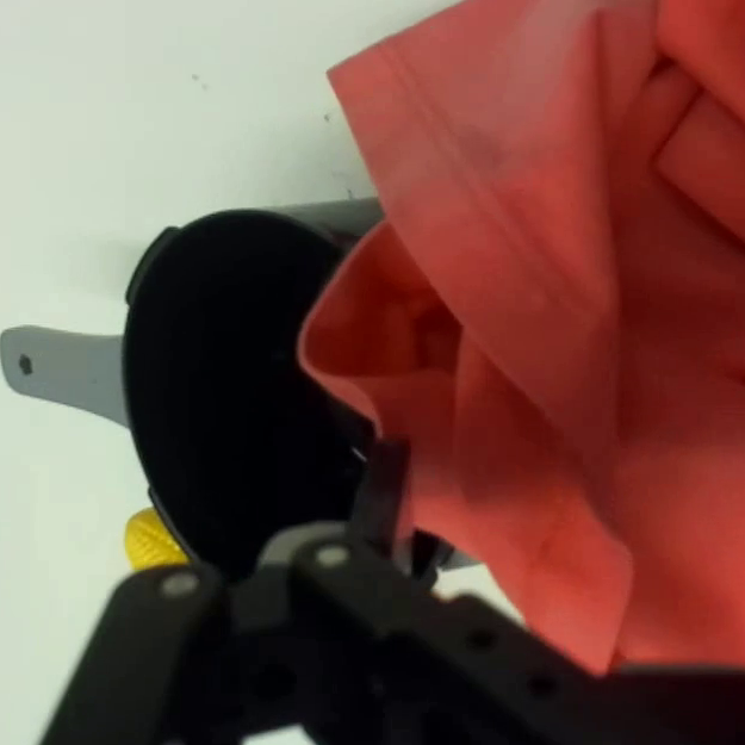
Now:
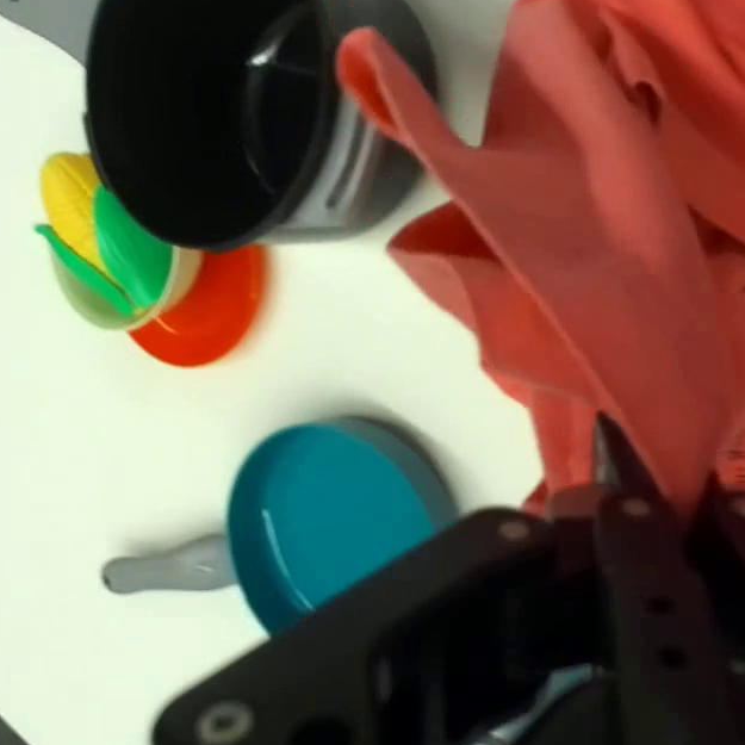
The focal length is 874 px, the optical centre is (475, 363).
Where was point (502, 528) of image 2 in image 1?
on the gripper
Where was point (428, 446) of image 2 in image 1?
hidden
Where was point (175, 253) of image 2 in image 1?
hidden
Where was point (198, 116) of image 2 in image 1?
[281, 425]
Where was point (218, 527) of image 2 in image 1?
out of view
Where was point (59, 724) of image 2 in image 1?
out of view
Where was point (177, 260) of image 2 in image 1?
hidden
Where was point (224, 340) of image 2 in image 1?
hidden
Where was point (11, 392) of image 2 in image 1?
out of view
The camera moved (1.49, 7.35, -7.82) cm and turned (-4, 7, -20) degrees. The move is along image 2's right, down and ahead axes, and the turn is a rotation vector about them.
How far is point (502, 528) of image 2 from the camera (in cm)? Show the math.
Match in image 1: it moves with the camera, so can't triangulate
Depth ≈ 11.9 cm
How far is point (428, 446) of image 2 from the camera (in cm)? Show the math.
Match in image 1: hidden, so can't triangulate
Depth ≈ 38.3 cm
